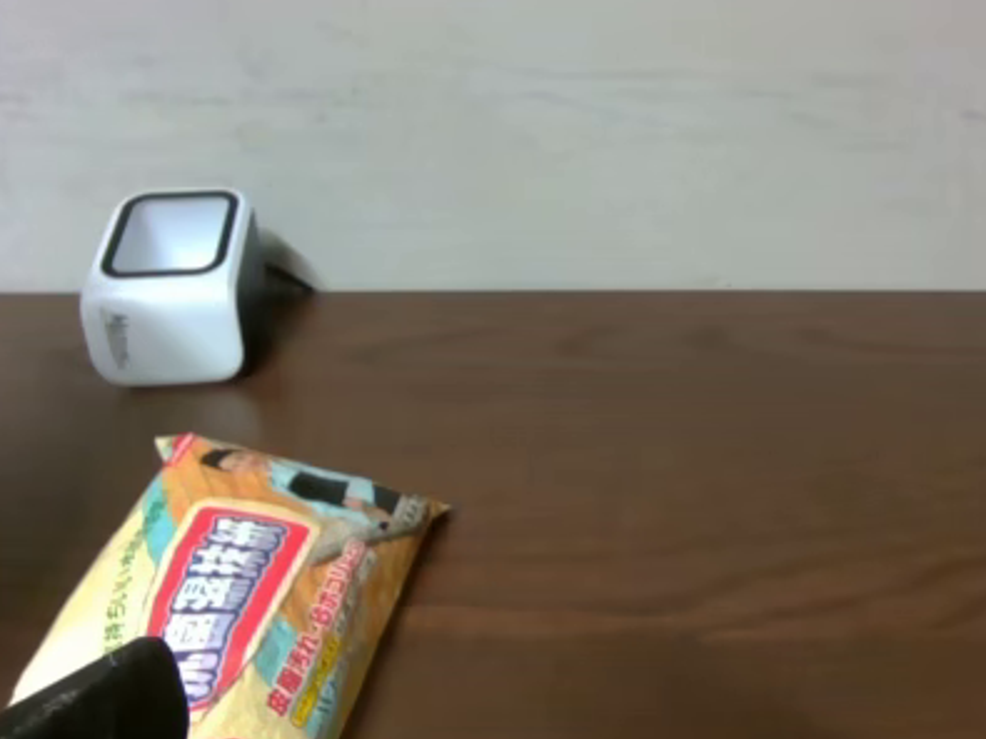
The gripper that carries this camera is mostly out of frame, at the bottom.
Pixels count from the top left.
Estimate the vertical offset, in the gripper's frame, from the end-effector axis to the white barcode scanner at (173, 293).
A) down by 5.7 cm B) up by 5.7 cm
A

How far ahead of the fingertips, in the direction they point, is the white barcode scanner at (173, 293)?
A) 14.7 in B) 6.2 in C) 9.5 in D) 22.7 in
A

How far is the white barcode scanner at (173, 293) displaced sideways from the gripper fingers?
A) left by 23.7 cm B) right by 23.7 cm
A

